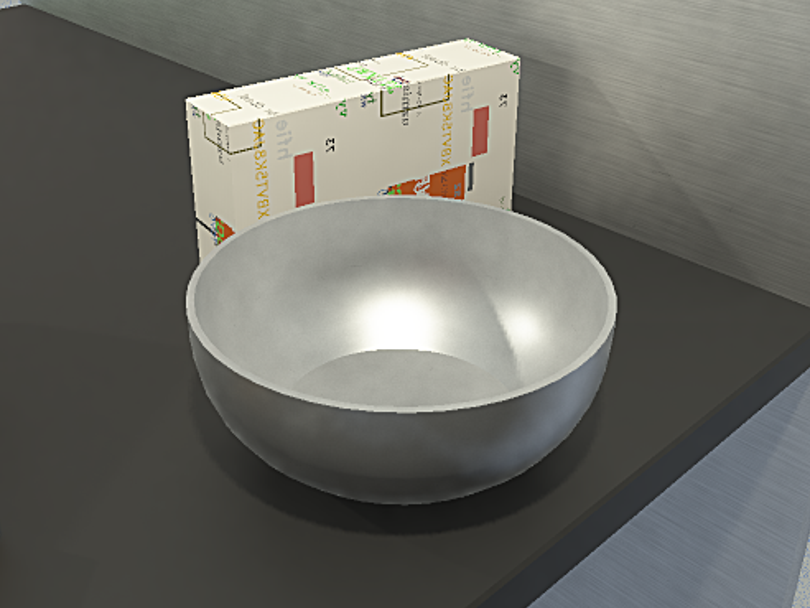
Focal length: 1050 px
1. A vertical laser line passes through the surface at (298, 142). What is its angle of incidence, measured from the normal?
90°.
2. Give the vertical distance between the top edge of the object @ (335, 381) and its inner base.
7.6 cm.
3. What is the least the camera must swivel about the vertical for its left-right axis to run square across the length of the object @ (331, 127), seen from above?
53°.
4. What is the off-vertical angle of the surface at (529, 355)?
41°.
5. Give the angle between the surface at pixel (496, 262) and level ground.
78°.
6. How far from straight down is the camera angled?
59°.
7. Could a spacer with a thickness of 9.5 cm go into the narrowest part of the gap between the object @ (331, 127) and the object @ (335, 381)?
No.
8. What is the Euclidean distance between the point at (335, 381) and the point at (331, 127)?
15.4 cm.
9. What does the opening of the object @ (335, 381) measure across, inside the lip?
19.4 cm.
